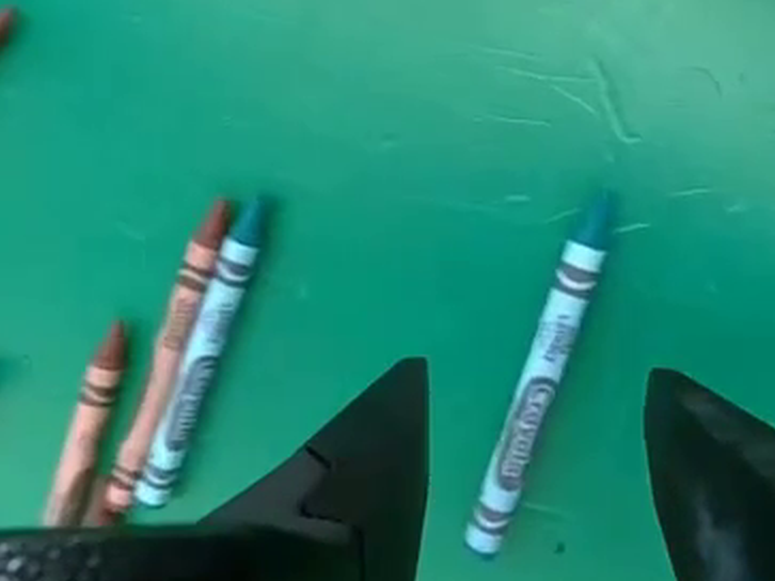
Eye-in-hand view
How far must the fingertips go to be at the single blue crayon?
(A) 2.4 centimetres
(B) 4.4 centimetres
Answer:
(B) 4.4 centimetres
